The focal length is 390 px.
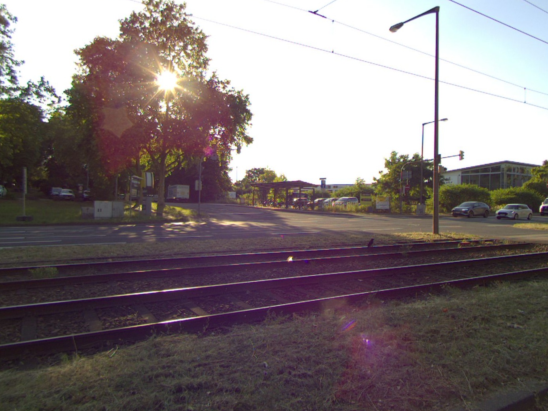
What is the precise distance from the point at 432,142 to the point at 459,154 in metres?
22.4

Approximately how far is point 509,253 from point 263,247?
6.97 metres

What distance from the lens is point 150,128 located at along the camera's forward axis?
3751 cm

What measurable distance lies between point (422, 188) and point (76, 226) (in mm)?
40580

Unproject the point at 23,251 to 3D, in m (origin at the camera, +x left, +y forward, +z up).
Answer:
(5.84, 8.83, -1.04)

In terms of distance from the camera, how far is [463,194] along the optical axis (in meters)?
51.6

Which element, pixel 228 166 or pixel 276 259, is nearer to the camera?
pixel 276 259

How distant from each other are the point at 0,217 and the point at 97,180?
16.9 m

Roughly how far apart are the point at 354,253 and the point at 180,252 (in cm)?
467

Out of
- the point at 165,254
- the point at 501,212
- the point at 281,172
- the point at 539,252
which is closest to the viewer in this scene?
the point at 165,254

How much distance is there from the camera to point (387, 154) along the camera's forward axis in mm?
49414

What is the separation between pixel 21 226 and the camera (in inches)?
742

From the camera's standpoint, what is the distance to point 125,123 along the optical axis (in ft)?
96.4

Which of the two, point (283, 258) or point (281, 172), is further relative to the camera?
point (281, 172)

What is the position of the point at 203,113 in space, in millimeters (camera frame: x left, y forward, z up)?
(6413, 34972, 8028)

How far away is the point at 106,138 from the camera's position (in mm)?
27887

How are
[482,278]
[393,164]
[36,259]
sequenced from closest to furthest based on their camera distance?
[482,278], [36,259], [393,164]

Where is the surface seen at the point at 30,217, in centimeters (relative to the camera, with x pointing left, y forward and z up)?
(1511, 2346, -73)

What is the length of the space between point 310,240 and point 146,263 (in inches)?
230

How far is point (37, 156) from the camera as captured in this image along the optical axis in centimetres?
6785

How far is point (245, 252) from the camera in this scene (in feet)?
34.9

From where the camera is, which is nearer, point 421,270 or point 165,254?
point 421,270

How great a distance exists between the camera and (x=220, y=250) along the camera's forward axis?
10.9 metres
